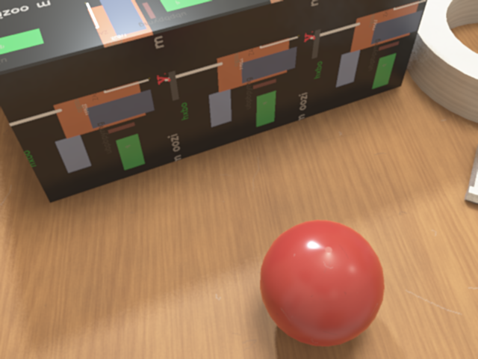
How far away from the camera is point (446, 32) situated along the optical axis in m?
0.262

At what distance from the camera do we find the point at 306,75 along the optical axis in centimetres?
23.4

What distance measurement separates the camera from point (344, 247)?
0.161 meters

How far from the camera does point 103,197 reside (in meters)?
0.228

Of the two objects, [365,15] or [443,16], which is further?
[443,16]

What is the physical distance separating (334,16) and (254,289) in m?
0.119

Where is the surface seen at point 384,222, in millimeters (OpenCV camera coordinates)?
(62, 18, 218)

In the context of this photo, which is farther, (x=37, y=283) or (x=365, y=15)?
(x=365, y=15)

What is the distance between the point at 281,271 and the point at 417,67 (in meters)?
0.160

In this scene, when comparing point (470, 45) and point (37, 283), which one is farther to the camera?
point (470, 45)

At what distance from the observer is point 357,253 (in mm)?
162

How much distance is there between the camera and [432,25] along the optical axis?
0.872 ft

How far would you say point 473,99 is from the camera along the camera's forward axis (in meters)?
0.247

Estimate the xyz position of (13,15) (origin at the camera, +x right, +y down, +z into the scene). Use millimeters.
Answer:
(-86, -62, 192)

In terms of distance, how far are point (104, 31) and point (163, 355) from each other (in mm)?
120

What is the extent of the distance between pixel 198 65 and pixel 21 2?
0.073m

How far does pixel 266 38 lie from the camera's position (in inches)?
8.19
